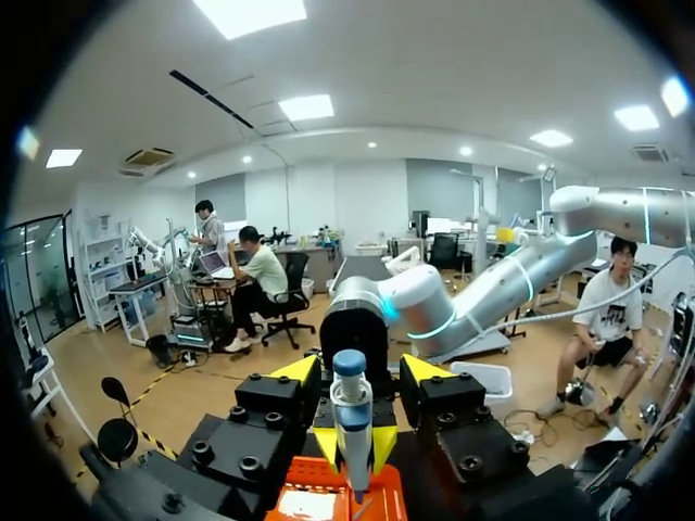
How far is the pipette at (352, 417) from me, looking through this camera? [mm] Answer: 111 millimetres
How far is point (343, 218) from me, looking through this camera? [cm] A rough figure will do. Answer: 484 centimetres
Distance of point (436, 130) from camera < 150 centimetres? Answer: no
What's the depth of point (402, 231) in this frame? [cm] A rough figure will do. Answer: 499 centimetres
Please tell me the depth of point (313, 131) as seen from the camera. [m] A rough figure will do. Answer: 2.92 metres
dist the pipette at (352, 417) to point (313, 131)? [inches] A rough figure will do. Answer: 142 inches
